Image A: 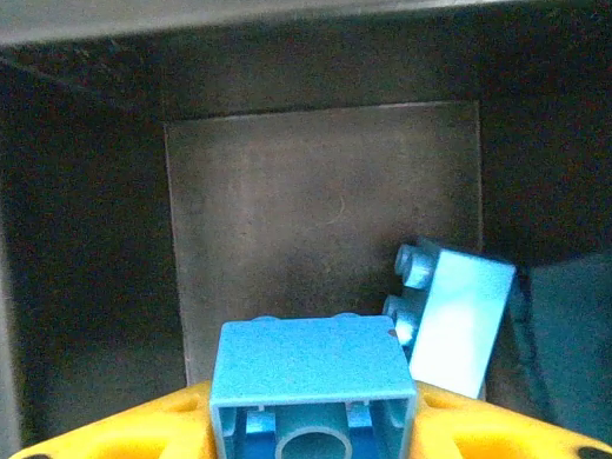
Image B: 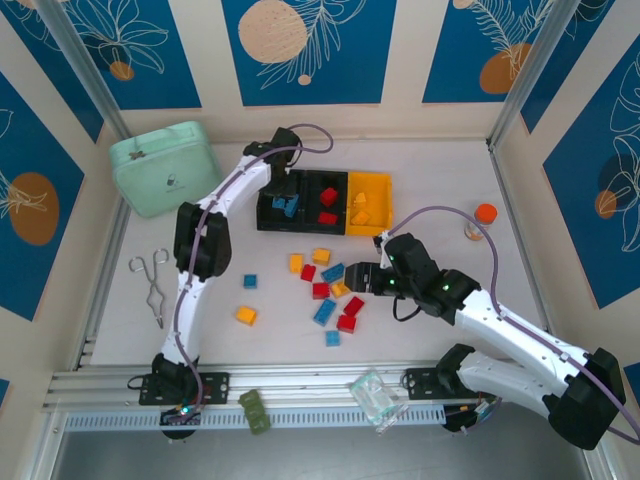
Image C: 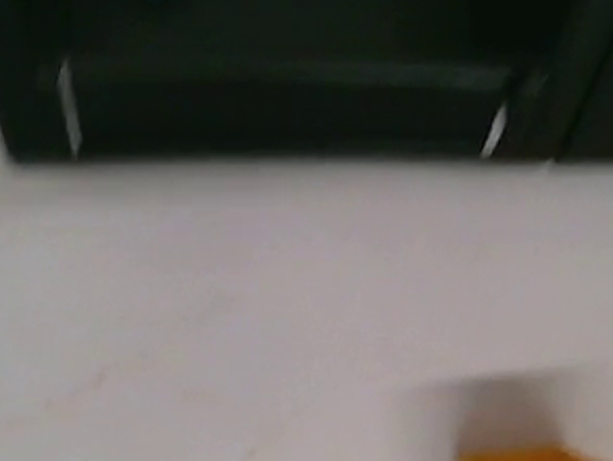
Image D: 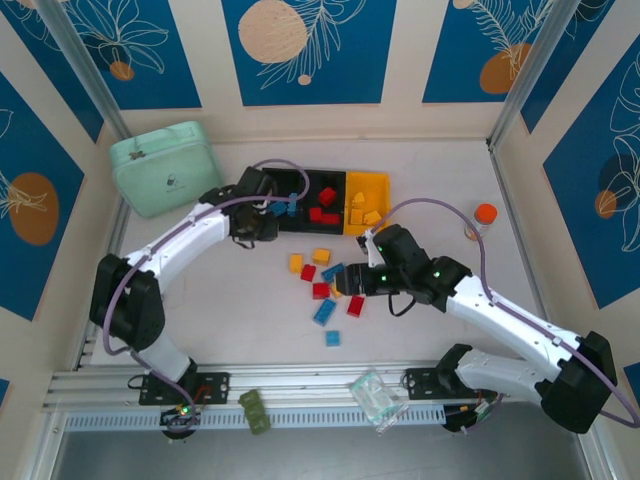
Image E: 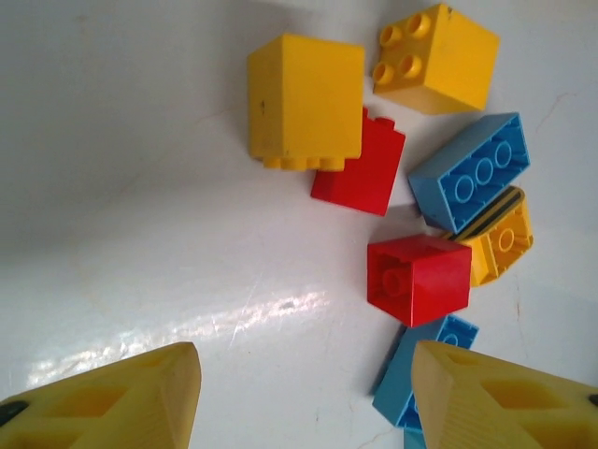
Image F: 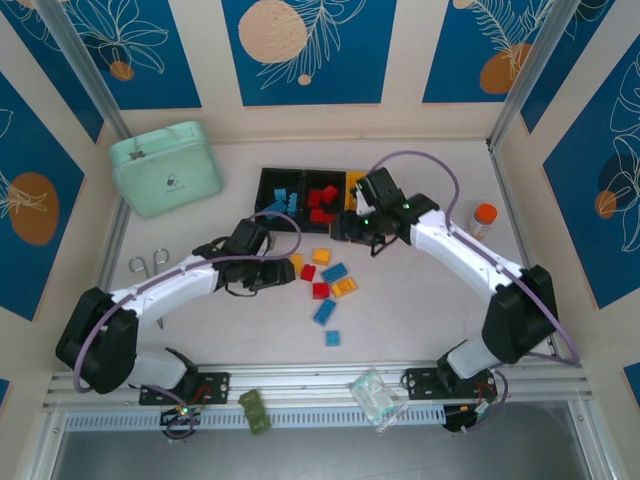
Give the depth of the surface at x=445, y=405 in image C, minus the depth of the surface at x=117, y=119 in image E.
3.6 inches
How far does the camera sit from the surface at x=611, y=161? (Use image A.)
3.1 inches
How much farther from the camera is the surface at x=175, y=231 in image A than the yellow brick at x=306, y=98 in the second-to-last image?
1.1 inches
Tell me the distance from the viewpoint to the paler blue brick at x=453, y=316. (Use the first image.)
4.6 inches
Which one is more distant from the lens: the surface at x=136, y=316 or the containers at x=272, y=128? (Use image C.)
the surface at x=136, y=316
